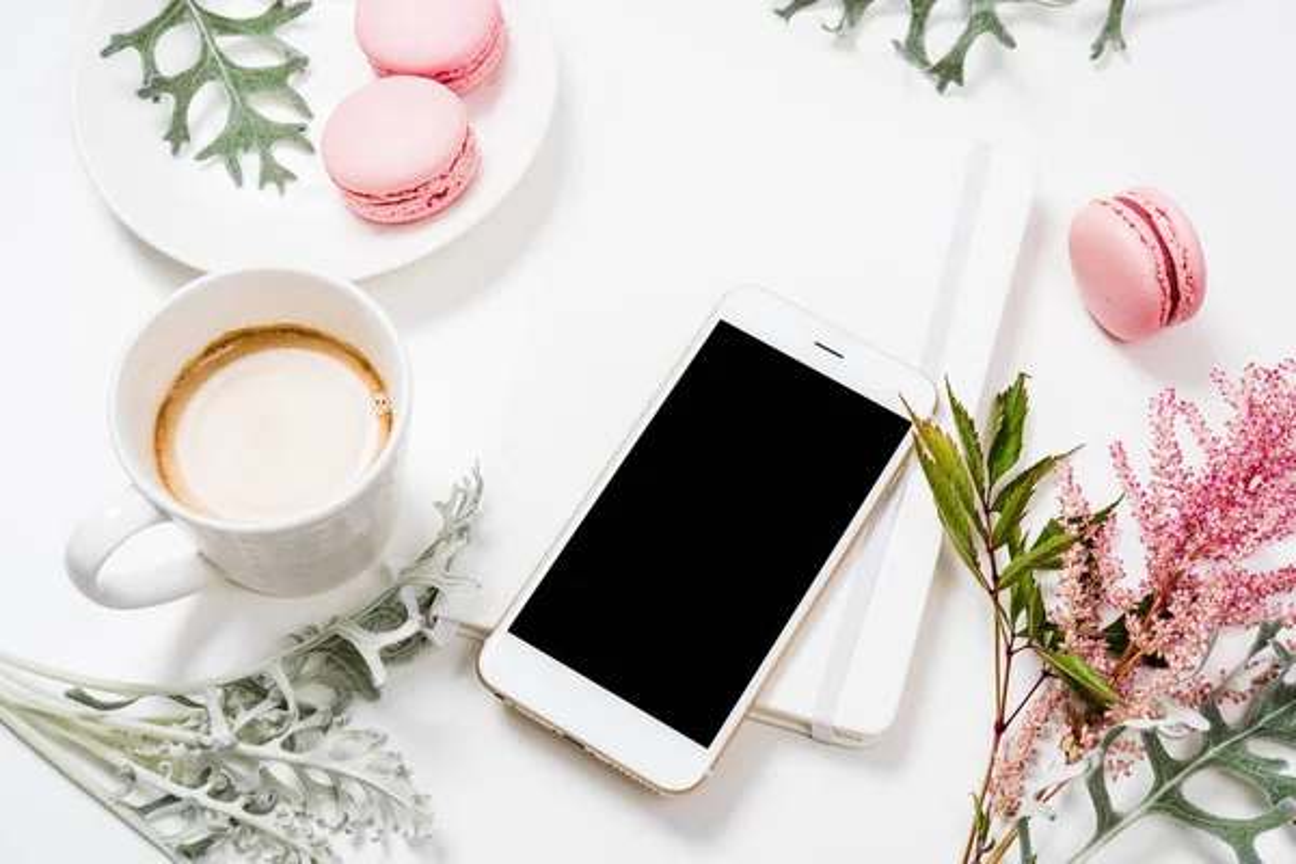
1. Is the white smartphone at (707, 543)'s width under 2 in? Answer in JSON.
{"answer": false}
2. Measure the width of the pink macaron at (400, 150) from the image. Answer in inches. Answer in JSON.
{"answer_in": 1.7}
3. Estimate the physical length of the white smartphone at (707, 543) from the picture. Answer in inches. Answer in JSON.
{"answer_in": 5.4}
4. How much is the width of the white coffee cup at (234, 543)? Answer in inches. Answer in JSON.
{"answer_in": 3.3}
